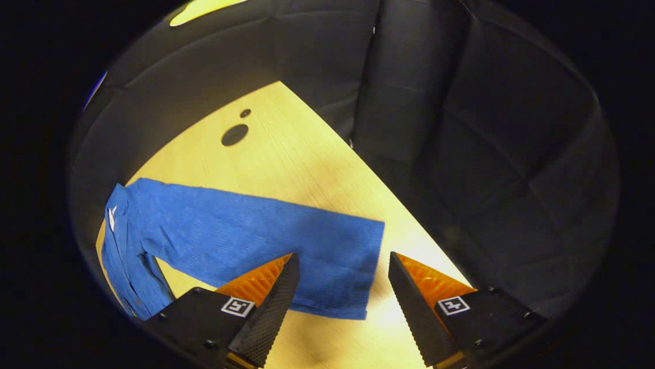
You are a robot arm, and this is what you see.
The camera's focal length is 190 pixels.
Given the spot at pixel (360, 164) and the spot at pixel (410, 170), return the one closer to the camera.
Answer: the spot at pixel (360, 164)
the spot at pixel (323, 279) or the wooden table at (317, 166) nearer to camera
Answer: the spot at pixel (323, 279)
Work out how far the spot at pixel (193, 224) is from the camera's viewpoint.
Answer: 19.2 centimeters
The spot at pixel (351, 116): how much farther than the spot at pixel (310, 316)?
Answer: 50.2 centimeters
does the camera sit more than 48 centimeters from the spot at pixel (234, 216)
(Y/N)
Answer: N
